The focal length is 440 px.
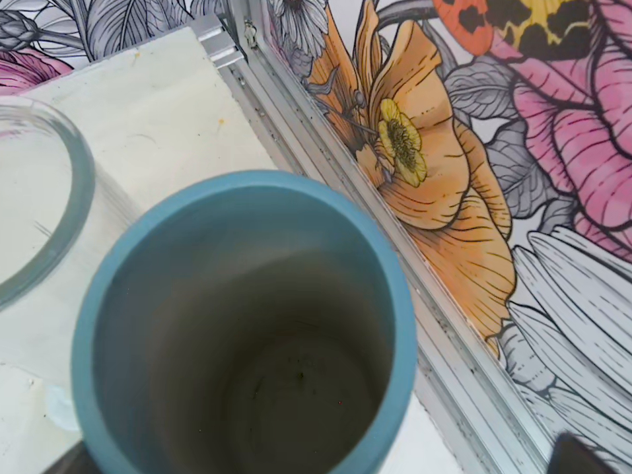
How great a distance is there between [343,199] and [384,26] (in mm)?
206

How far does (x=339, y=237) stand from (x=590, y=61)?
127 mm

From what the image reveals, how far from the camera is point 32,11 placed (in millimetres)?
370

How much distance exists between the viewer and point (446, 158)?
0.918 ft

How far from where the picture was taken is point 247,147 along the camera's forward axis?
14.52 inches

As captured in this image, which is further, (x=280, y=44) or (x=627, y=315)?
(x=280, y=44)

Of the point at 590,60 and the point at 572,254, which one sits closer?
the point at 590,60

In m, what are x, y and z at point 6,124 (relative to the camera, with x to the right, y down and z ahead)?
(-0.097, -0.034, 0.141)

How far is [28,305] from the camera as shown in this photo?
0.12m

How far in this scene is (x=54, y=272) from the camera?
0.400 feet

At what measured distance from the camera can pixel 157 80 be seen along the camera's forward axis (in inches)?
15.64

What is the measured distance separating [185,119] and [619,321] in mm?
336

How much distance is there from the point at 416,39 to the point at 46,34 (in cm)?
33.6

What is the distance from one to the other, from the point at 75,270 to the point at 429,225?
265mm

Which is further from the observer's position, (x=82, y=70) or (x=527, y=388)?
(x=82, y=70)

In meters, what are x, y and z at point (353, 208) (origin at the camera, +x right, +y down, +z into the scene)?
(0.009, -0.006, 0.103)

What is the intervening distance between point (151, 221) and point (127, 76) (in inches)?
13.76

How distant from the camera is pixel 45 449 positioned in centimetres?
28.5

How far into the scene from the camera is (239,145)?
14.55 inches

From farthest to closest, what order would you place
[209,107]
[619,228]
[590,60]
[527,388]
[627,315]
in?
[209,107], [527,388], [627,315], [619,228], [590,60]

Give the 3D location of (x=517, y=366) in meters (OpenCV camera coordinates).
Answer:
(0.147, 0.087, 0.325)

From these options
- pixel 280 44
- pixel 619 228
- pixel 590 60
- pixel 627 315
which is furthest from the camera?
pixel 280 44

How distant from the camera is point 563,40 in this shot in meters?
0.17
